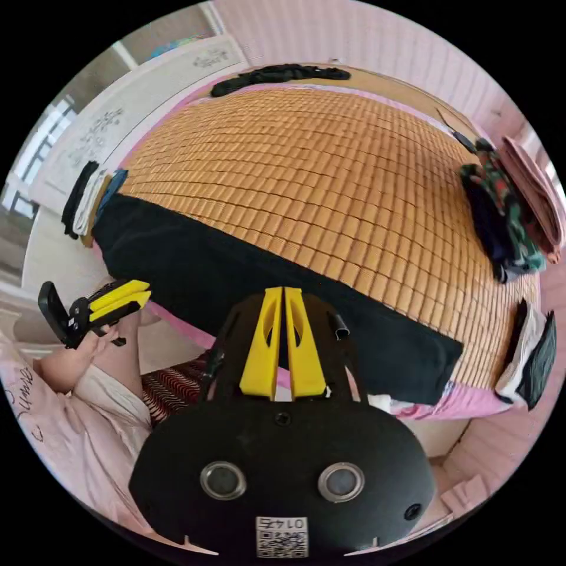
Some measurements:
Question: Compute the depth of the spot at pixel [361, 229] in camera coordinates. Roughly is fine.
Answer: 0.29 meters from the camera.

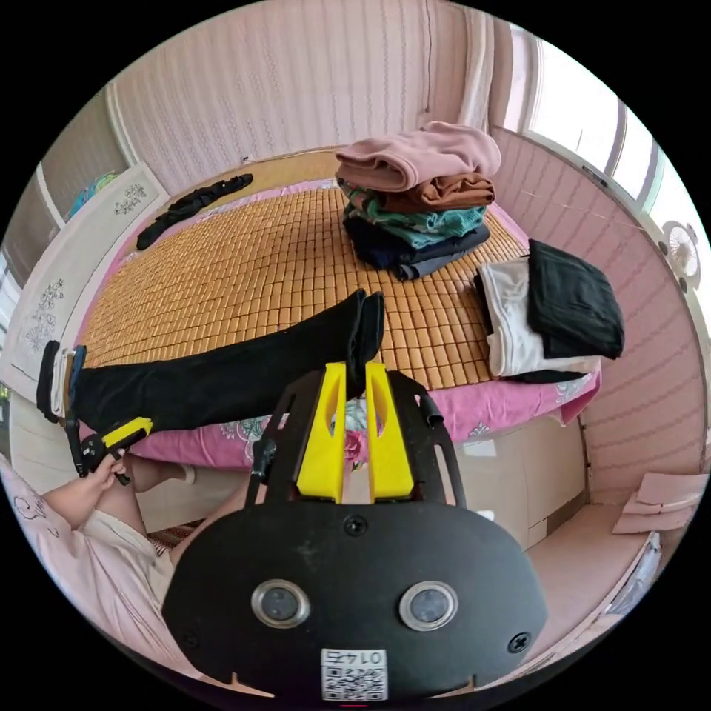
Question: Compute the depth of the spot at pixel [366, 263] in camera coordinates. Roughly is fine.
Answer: 0.54 meters from the camera.

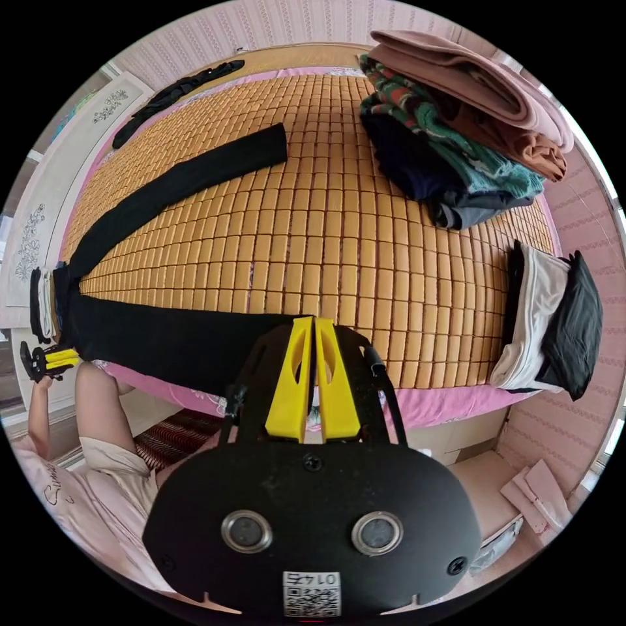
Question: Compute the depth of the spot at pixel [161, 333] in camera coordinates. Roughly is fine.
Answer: 0.29 meters from the camera.

